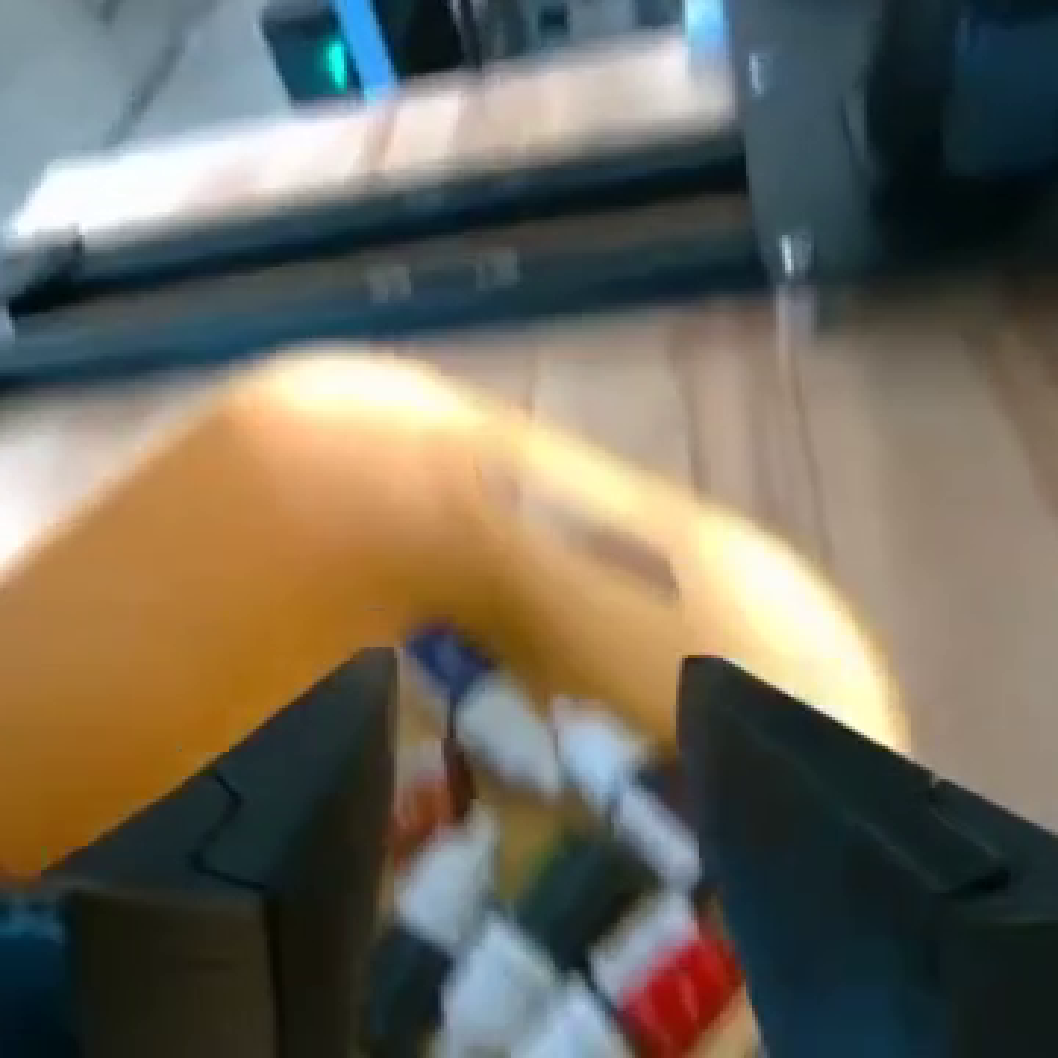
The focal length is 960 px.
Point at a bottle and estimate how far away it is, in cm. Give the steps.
Location: (495, 721)
Endpoints: (411, 637), (561, 787)
Size in pixels = √((561 − 411)² + (787 − 637)²) = 212 px
Physical size ≈ 4.4 cm
Distance from the camera = focal length × physical size ÷ size in pixels = 960 × 4.4 ÷ 212 = 19.9 cm
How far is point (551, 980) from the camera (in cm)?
15.7
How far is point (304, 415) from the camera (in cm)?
17.6
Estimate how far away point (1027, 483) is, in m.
0.214
